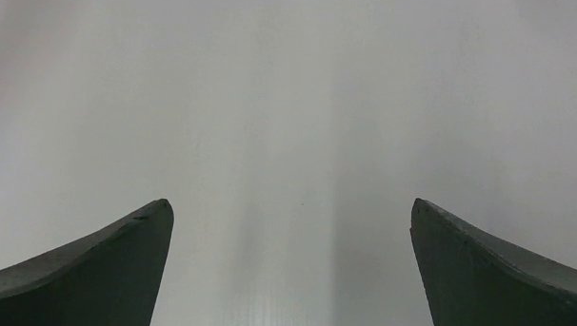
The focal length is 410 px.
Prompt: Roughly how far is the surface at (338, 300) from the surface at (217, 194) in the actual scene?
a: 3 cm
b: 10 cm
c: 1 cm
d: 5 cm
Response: b: 10 cm

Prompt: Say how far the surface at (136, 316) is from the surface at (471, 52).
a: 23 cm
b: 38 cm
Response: a: 23 cm

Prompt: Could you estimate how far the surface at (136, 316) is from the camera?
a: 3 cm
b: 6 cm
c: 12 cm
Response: c: 12 cm

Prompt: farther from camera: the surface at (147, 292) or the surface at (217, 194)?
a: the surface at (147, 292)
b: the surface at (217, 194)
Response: b: the surface at (217, 194)

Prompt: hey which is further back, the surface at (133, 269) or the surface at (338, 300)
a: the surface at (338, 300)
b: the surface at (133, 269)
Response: a: the surface at (338, 300)

